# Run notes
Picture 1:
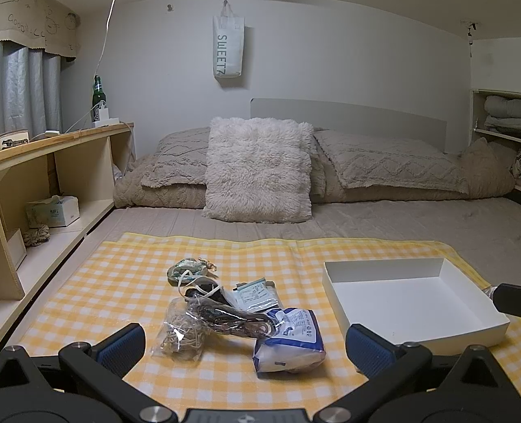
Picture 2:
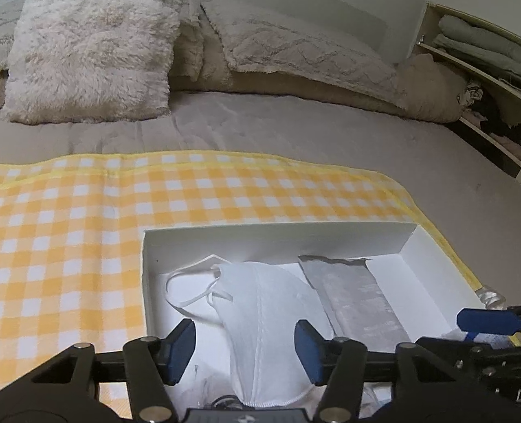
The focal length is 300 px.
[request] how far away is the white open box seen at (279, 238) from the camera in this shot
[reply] 283 mm.
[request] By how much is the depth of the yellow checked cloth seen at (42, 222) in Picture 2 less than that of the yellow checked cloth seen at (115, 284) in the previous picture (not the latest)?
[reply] 307 mm.
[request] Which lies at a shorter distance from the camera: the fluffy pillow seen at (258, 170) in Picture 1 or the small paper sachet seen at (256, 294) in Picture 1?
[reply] The small paper sachet.
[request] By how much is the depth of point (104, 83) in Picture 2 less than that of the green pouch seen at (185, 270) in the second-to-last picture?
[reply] 152 mm.
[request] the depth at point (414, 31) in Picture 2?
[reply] 1239 mm.
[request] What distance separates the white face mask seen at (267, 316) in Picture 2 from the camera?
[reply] 208 mm.
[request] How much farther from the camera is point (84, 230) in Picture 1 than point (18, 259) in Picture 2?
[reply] 553 mm.
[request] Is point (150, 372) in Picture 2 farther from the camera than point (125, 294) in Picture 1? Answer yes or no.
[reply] No.
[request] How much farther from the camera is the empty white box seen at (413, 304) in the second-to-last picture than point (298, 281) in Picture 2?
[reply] 273 mm.
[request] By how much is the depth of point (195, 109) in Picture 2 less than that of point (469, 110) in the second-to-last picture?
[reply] 913 mm.
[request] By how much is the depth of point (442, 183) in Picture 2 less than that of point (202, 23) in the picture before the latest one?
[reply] 585 mm.
